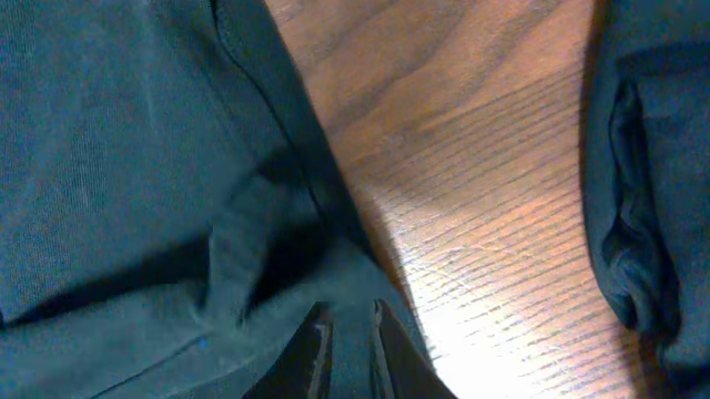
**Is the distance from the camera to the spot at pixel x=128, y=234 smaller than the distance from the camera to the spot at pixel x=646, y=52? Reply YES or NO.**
NO

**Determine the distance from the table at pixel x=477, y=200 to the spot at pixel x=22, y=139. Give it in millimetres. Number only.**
195

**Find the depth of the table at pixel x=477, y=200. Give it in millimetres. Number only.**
141

